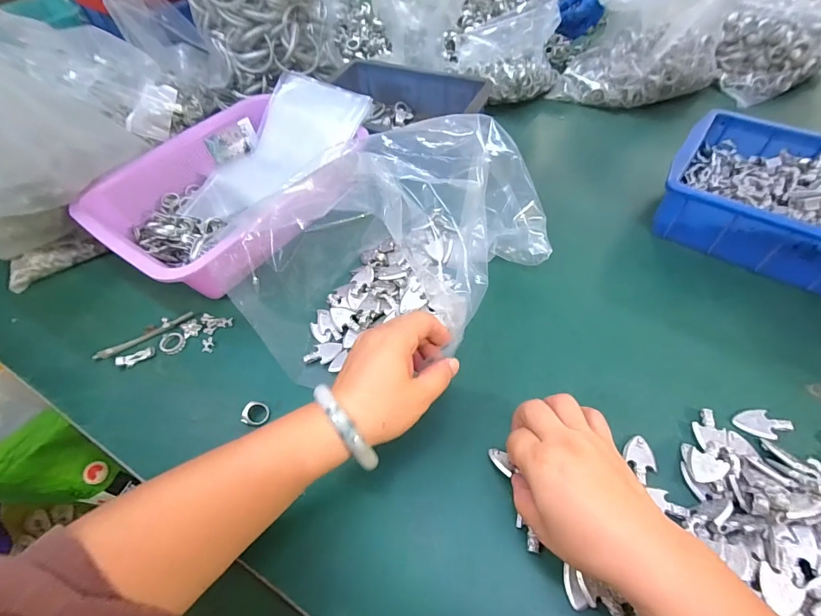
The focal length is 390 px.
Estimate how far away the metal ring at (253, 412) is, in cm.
35.4
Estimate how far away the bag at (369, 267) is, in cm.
39.1
